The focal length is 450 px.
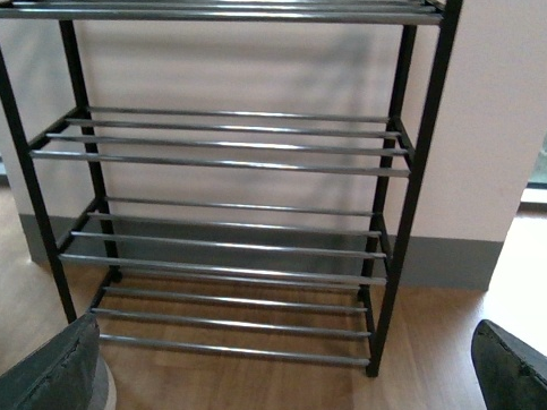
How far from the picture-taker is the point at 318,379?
683mm

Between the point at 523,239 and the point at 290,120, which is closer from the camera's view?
the point at 290,120

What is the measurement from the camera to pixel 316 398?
655 millimetres

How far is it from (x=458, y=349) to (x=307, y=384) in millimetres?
265

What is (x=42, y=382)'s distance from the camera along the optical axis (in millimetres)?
72

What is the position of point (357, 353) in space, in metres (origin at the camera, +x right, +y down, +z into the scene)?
(0.136, 0.243, 0.730)

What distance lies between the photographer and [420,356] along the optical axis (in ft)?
2.393

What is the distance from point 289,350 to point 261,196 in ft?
0.857

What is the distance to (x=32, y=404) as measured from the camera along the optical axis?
0.069 meters

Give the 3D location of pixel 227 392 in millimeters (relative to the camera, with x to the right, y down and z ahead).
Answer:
(-69, 280, 656)

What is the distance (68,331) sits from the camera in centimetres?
8.7

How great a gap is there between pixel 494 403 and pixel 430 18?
392 mm

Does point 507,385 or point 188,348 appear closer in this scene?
point 507,385

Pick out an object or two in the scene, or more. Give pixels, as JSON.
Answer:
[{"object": "shoe rack", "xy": [228, 161]}]

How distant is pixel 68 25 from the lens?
23.60 inches

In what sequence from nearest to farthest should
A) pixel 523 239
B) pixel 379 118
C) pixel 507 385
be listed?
pixel 507 385, pixel 379 118, pixel 523 239

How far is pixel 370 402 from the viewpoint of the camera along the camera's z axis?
652 millimetres

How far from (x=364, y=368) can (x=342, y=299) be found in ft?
0.525
